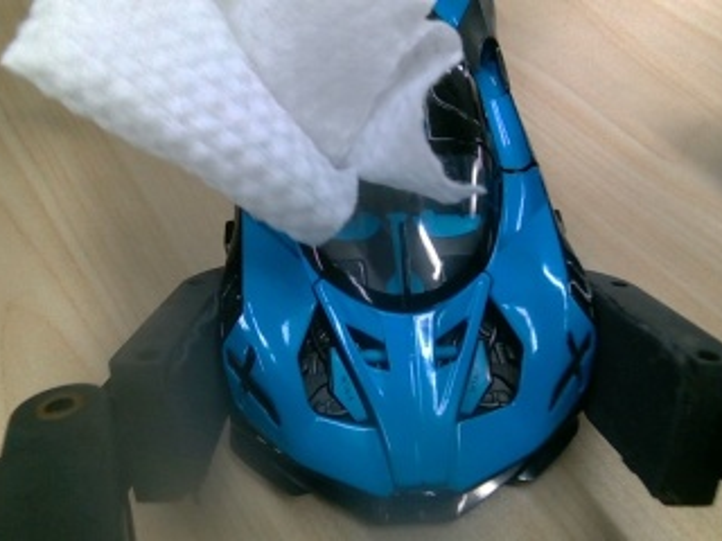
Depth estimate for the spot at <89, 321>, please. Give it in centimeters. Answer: 11.1 centimeters.
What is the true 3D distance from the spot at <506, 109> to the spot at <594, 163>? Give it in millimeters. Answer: 55 millimeters.
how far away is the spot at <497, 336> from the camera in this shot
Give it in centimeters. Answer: 7.4 centimeters.
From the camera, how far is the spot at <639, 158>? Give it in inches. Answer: 5.3 inches.
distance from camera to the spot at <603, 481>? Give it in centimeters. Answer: 9.4 centimeters.
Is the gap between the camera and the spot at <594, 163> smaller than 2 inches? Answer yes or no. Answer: No.
